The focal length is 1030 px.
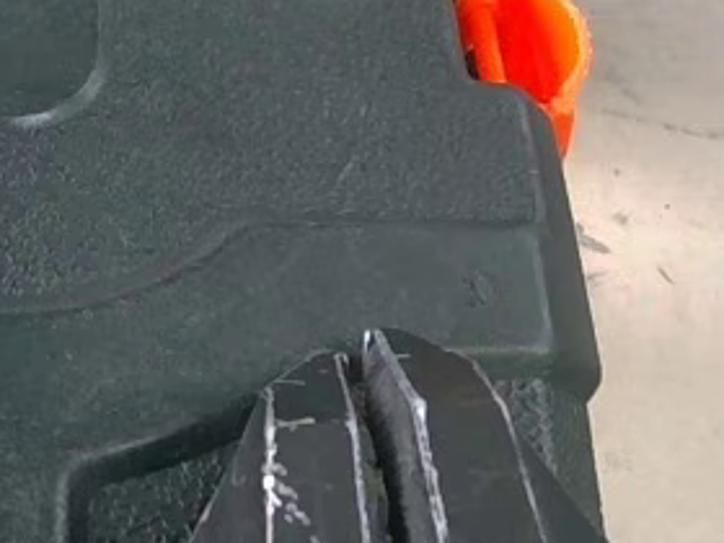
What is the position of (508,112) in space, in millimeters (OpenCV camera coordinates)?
(21, -23, 154)

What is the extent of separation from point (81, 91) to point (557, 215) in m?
0.069

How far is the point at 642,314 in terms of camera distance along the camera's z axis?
0.600 feet

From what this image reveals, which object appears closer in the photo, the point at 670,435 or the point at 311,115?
the point at 311,115

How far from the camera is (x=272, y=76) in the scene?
0.136 metres

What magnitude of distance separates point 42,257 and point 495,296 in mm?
56

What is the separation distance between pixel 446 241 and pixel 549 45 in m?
0.074

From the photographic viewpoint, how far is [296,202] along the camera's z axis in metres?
0.125

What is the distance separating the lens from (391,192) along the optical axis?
0.431ft

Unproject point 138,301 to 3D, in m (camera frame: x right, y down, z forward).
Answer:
(-0.024, 0.003, 0.109)

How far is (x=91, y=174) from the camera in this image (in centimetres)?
11.9

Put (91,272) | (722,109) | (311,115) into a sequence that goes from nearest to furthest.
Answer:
(91,272)
(311,115)
(722,109)

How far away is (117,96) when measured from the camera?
127mm

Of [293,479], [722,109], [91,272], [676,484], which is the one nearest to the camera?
[293,479]

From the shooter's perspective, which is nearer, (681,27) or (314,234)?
(314,234)

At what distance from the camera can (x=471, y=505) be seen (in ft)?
0.228

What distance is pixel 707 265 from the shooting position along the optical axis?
0.197m

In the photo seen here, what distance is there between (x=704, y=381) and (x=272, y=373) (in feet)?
0.328

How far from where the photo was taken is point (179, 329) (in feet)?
0.356

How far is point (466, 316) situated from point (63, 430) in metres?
0.052

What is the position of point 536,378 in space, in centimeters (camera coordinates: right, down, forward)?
(2.2, 1.4, 13.5)

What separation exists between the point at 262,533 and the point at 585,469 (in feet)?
0.266

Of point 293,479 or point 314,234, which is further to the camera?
point 314,234
